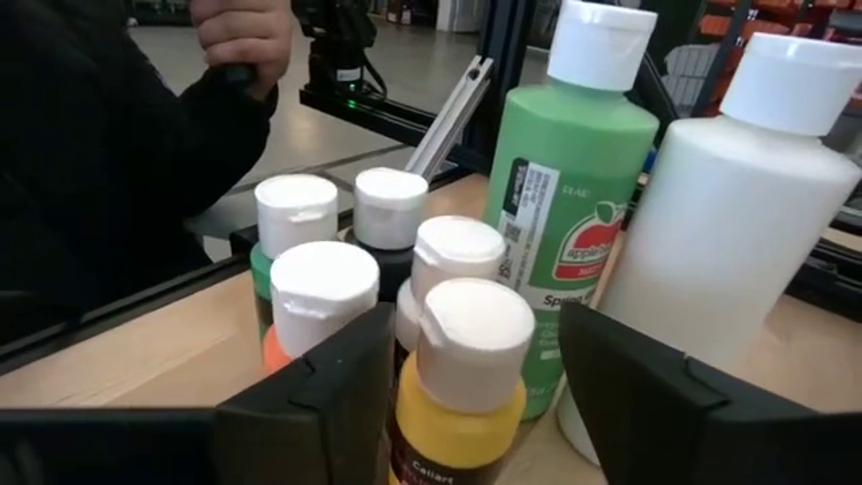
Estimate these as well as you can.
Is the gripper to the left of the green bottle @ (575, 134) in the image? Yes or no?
Yes
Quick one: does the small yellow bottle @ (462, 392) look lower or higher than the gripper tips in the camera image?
Lower
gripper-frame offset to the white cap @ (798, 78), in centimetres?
Right 8.3 cm, up 5.6 cm and forward 2.4 cm
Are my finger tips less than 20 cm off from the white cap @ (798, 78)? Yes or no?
Yes
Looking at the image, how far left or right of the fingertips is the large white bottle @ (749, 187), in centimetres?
Right 7.3 cm
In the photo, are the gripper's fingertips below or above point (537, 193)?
Below
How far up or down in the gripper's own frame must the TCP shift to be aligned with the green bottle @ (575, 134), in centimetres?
Up 4.1 cm
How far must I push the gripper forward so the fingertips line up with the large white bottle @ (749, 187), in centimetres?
Approximately 1.7 cm
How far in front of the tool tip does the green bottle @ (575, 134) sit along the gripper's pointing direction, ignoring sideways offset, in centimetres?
Approximately 3.5 cm
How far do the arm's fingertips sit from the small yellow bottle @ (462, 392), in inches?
Approximately 0.8 in
